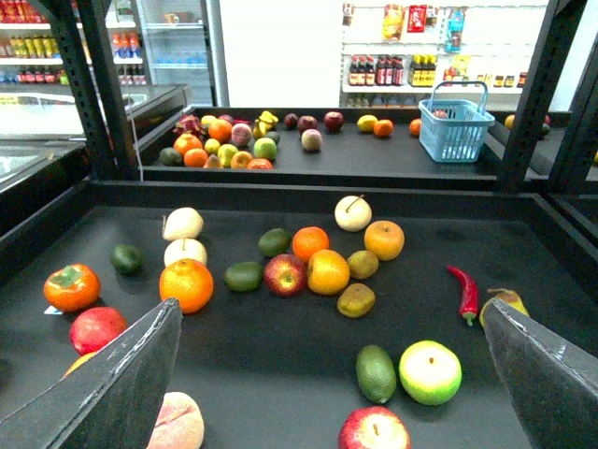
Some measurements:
Q: How far from the camera would you say pixel (321, 128) is? Answer in m.
A: 1.70 metres.
Q: The lemon seen at (326, 271) is less than 0.5 metres from camera, true? (Y/N)
A: N.
Q: Is the red apple seen at (285, 273) set back farther from the camera than pixel (553, 218)? (Y/N)
A: N.
Q: Pixel (334, 123) is how far from the camera? Answer in m.
A: 1.66 metres.
Q: Give me the range from the camera to pixel (557, 69). Answer in m.
A: 0.85 metres.
Q: how far away is pixel (118, 159) from the camera in this shot
Answer in m.
A: 1.04 metres.
Q: Using depth, how far is the red apple seen at (285, 273) from the lemon seen at (326, 271)? Answer in m.
A: 0.08 metres.
Q: If I'm looking through this camera, how far away is pixel (79, 194)? Answer in m.
A: 0.98 metres.
